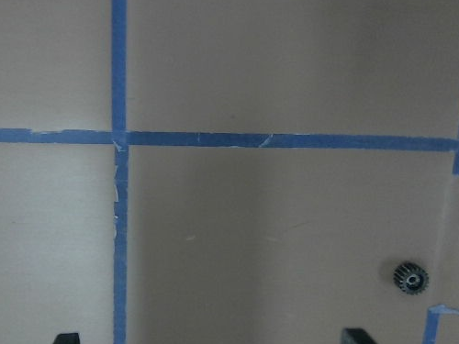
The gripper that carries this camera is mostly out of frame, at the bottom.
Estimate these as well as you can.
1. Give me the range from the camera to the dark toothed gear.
31.8 centimeters
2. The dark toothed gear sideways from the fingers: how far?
16.4 centimeters to the right
